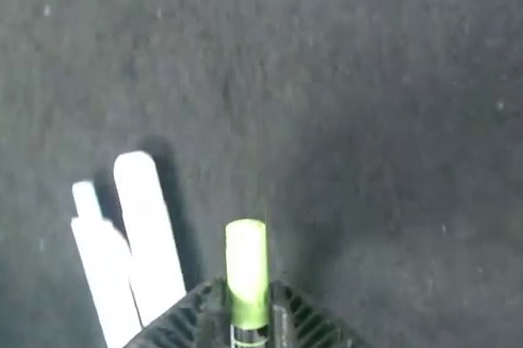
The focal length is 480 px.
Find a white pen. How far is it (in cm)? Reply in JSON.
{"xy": [149, 250], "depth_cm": 14.0}
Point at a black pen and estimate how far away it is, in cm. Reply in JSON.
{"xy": [247, 266], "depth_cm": 11.9}
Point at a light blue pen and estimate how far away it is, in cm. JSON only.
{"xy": [101, 277], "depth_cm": 14.5}
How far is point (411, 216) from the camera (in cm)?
14.5
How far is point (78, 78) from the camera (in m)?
0.138
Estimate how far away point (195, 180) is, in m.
0.144
